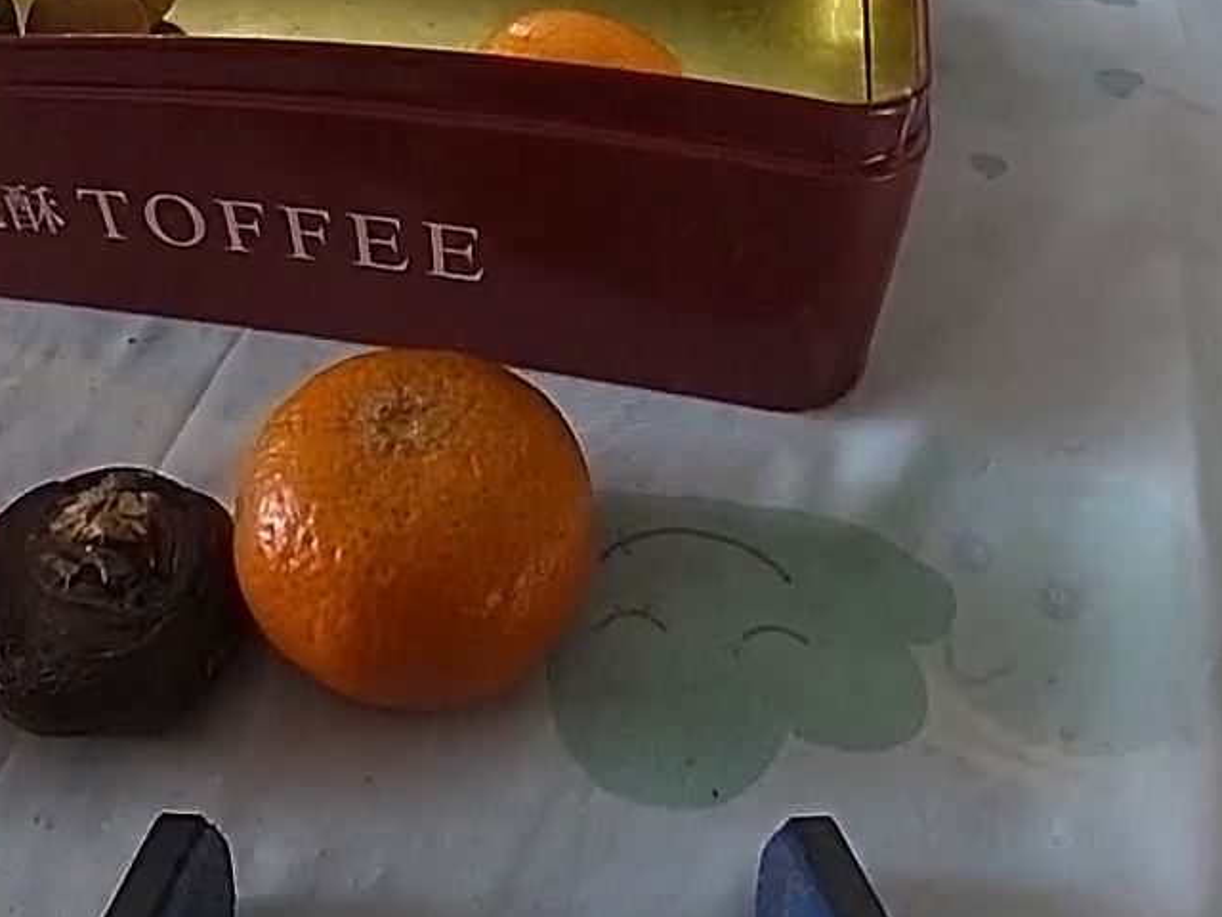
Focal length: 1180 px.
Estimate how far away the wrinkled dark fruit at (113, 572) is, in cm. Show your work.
Real size ≈ 3.1 cm
Edge pixels: (113, 469), (113, 734)
Size in the image = 734 - 469 = 265 px
Depth = focal length * real size / size in the image = 1180 * 3.1 / 265 = 13.8 cm
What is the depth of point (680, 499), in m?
0.156
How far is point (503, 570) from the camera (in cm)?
12.1
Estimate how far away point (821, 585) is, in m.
0.147
